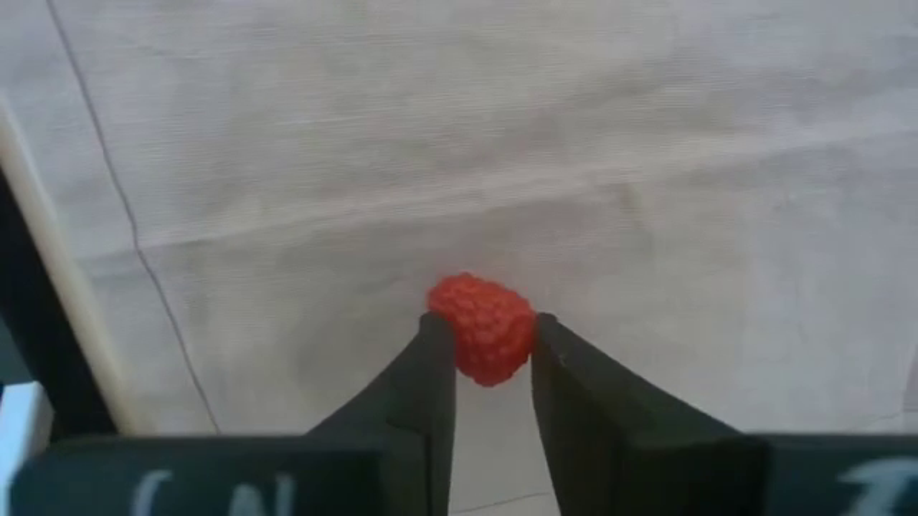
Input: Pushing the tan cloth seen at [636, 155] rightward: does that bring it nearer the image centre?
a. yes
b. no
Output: b. no
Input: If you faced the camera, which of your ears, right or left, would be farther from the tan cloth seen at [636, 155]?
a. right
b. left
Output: a. right
